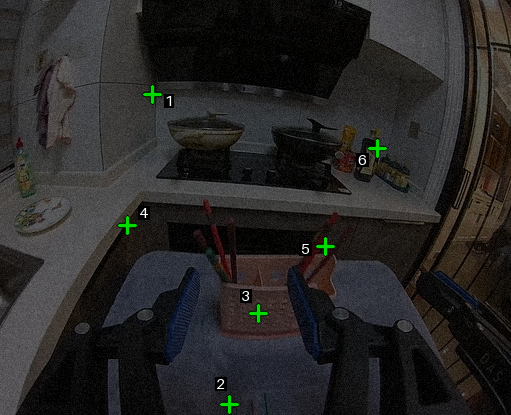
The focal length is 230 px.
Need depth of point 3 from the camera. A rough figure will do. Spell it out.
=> thirty-one centimetres
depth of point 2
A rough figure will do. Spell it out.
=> twenty-three centimetres
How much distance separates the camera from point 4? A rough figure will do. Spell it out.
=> fifty-eight centimetres
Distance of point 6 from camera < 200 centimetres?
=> yes
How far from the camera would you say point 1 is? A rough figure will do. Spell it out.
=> ninety-seven centimetres
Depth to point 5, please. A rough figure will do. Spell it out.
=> eighty-five centimetres
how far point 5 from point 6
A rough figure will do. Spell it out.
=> fifty-eight centimetres
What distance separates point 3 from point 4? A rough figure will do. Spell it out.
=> forty-seven centimetres
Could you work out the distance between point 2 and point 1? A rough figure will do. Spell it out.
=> one hundred twenty-four centimetres
